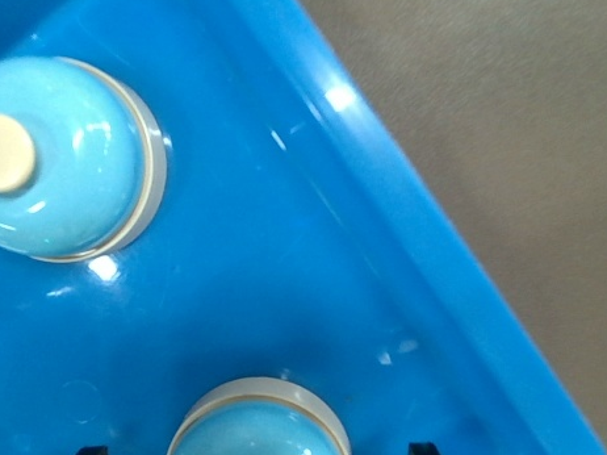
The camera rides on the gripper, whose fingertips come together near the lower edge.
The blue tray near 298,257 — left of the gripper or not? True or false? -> False
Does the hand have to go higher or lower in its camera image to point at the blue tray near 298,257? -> Up
